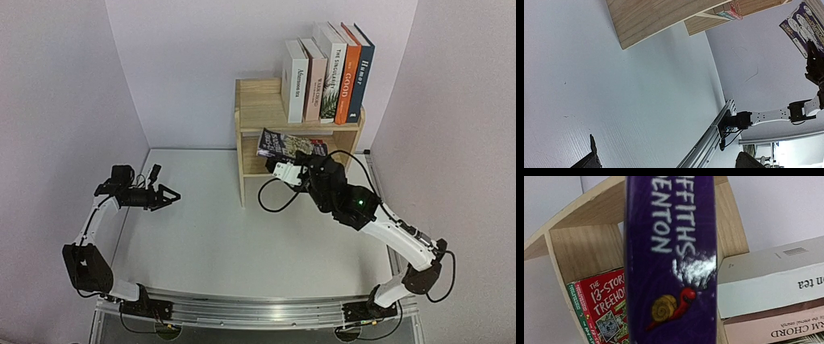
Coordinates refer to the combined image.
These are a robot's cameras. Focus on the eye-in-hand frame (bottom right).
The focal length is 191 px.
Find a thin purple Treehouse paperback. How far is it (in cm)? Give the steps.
Pixel: (671, 288)
Endpoints: (625, 283), (716, 283)
Size in pixels = 716 - 625 = 91 px
Actual size ≈ 2.6 cm
Depth = focal length * actual size / size in pixels = 191 * 2.6 / 91 = 5.5 cm
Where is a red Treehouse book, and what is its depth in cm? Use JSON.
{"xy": [607, 328], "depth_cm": 28.1}
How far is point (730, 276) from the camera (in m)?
0.223
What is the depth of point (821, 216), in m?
0.411
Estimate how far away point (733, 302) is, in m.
0.212
